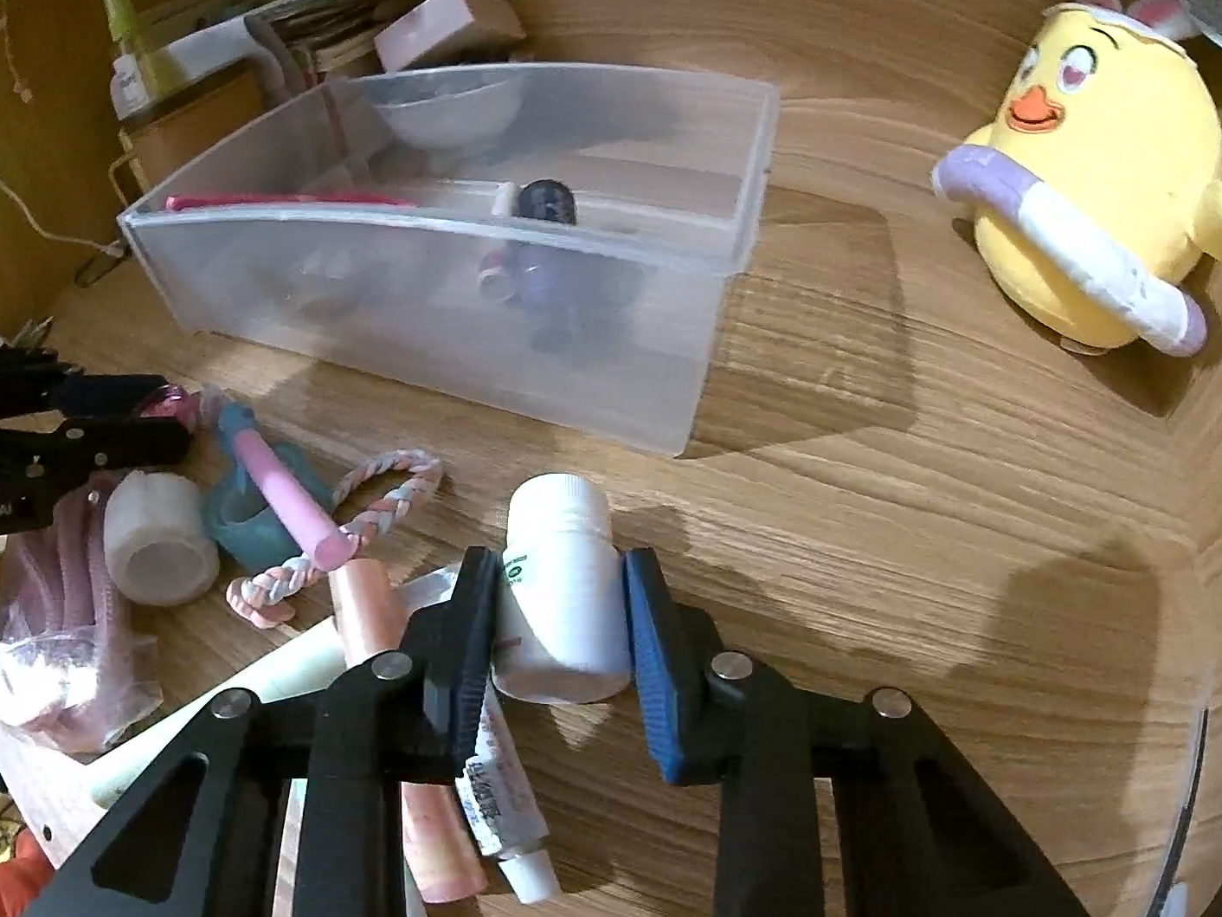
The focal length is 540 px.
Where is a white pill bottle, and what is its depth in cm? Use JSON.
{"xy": [562, 615], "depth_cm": 9.9}
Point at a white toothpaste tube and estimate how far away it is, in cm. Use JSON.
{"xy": [510, 829], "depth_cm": 8.6}
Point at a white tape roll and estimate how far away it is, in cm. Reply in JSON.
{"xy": [158, 552], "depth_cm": 11.9}
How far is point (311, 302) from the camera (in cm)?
17.0
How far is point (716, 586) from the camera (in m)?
0.133
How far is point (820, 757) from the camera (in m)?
0.061
